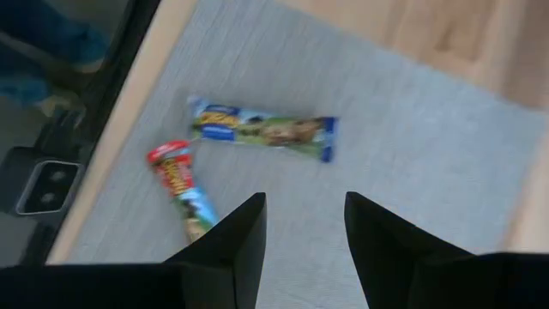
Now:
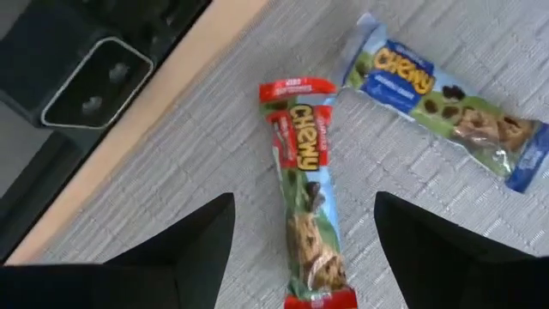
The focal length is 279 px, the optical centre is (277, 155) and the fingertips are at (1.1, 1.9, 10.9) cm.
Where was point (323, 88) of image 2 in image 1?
[179, 145]
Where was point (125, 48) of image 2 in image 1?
[59, 163]
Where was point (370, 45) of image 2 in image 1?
[195, 112]
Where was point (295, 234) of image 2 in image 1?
[188, 234]
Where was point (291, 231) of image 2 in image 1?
[186, 233]
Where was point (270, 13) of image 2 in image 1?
[142, 114]
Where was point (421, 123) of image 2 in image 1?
[249, 142]
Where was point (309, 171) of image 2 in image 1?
[181, 194]
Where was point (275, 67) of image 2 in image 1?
[154, 141]
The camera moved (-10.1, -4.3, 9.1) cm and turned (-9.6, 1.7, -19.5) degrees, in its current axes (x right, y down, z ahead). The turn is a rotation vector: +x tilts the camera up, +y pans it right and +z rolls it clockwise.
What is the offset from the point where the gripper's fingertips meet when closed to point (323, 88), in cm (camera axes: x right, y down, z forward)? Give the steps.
In image 1: (179, 145)
Lens distortion: small
Without the rotation = (179, 145) rotated by (9.6, -1.7, 19.5) degrees = (184, 63)
Disparity in x = 184 - 323 = -139 px
Pixels from centre = 184 - 277 = -93 px
Depth = (focal length × move right - pixels from centre × move ahead) / disparity = (279 × (-10.1) - (-93) × 9.1) / (-139) = (-2817.9 - (-846.3)) / (-139) = -1971.6 / (-139) = 14.2 cm
Right of the camera = (x - centre x) × depth / focal length = (323 - 277) × 14.2 / 279 = 2.3 cm
Down from the camera = (y - centre y) × depth / focal length = (88 - 155) × 14.2 / 279 = -3.4 cm
From the fingertips = (right, down, depth) - fingertips = (2.3, -3.4, 14.2) - (1.1, 1.9, 10.9) = (1.2, -5.3, 3.3) cm
Between the fingers? no
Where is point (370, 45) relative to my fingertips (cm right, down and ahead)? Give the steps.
In image 1: (195, 112)
Lens distortion: small
Without the rotation = (195, 112) rotated by (9.6, -1.7, 19.5) degrees = (210, 34)
Disparity in x = 210 - 370 = -160 px
Pixels from centre = 210 - 277 = -67 px
Depth = (focal length × move right - pixels from centre × move ahead) / disparity = (279 × (-10.1) - (-67) × 9.1) / (-160) = (-2817.9 - (-609.7)) / (-160) = -2208.2 / (-160) = 13.8 cm
Right of the camera = (x - centre x) × depth / focal length = (370 - 277) × 13.8 / 279 = 4.6 cm
Down from the camera = (y - centre y) × depth / focal length = (45 - 155) × 13.8 / 279 = -5.4 cm
From the fingertips = (right, down, depth) - fingertips = (4.6, -5.4, 13.8) - (1.1, 1.9, 10.9) = (3.5, -7.3, 2.9) cm
Between the fingers? no
